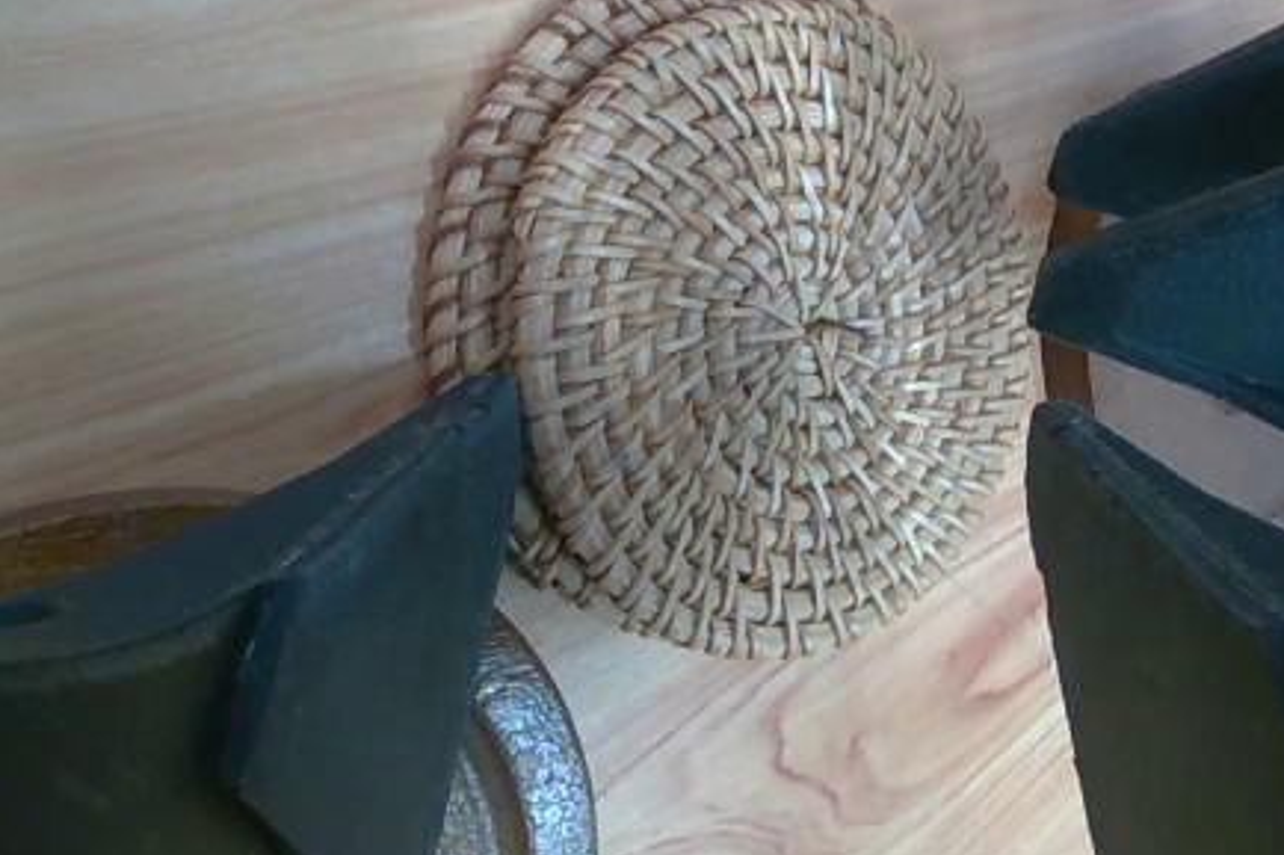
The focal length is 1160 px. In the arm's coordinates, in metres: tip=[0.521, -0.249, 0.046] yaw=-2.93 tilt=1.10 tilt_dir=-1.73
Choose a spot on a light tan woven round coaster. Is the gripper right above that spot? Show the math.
Light tan woven round coaster: pixel (767, 294)
Where the gripper would land: (695, 408)
Error right in the image ≈ 0.011 m
Error up in the image ≈ 0.017 m
Image right, in the arm's axes = (cos(yaw), sin(yaw)) = (cos(-2.93), sin(-2.93)) = (-0.978, -0.210)
Image up, in the arm's axes = (-sin(yaw), cos(yaw)) = (0.210, -0.978)
Move = error right · image right + error up · image up = 0.011 · (-0.978, -0.210) + 0.017 · (0.210, -0.978) = (-0.007, -0.019) m
New position = tip + move = (0.521, -0.249) + (-0.007, -0.019) = (0.514, -0.268) m
Length of the move = √((-0.007)² + (-0.019)²) = 0.02025 m
Lined up (within 0.02 m)? 0.02025 ≥ 0.02, so no
